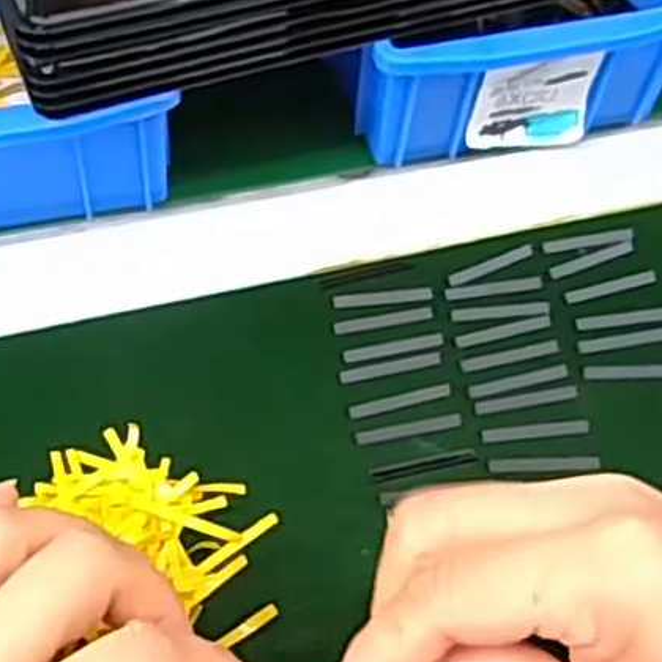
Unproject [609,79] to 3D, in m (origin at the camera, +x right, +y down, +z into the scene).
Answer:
(0.107, -0.098, 0.398)

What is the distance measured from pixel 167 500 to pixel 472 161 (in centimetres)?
18.9

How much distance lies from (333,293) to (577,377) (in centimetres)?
8.9

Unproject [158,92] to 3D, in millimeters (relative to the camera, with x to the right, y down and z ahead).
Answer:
(-59, -81, 335)

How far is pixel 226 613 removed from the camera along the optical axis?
0.965 ft

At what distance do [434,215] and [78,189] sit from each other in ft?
0.445

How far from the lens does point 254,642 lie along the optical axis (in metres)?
0.292

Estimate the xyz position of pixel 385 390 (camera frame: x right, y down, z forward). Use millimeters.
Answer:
(18, 20, 343)

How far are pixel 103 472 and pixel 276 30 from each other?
15.8 cm

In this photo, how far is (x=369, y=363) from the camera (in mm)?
348

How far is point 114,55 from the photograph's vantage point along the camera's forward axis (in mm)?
319

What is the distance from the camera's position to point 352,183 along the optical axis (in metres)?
0.401

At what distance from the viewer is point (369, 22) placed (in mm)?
353

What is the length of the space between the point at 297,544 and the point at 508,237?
150mm

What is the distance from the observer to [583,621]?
0.215 m

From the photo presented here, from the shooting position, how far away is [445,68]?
0.365 metres

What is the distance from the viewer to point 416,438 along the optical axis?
334 mm

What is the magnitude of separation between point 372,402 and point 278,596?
74mm
